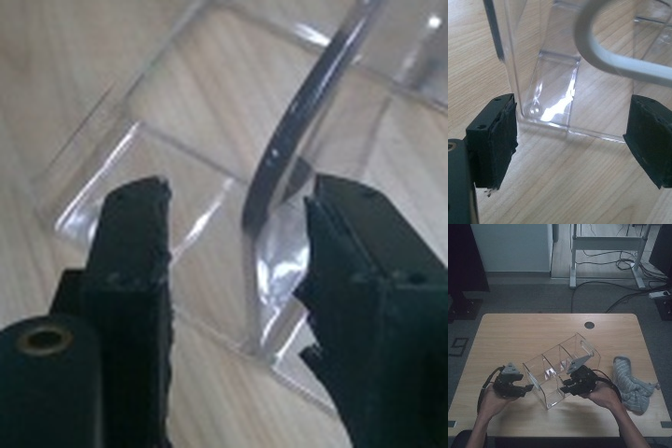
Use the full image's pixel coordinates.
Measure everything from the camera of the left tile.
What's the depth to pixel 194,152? about 21.7 cm
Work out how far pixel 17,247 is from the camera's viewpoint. about 20.9 cm
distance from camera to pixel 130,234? about 8.7 cm
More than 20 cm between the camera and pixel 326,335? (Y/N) N
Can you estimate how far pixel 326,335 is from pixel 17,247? about 13.9 cm
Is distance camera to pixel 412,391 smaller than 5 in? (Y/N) Y
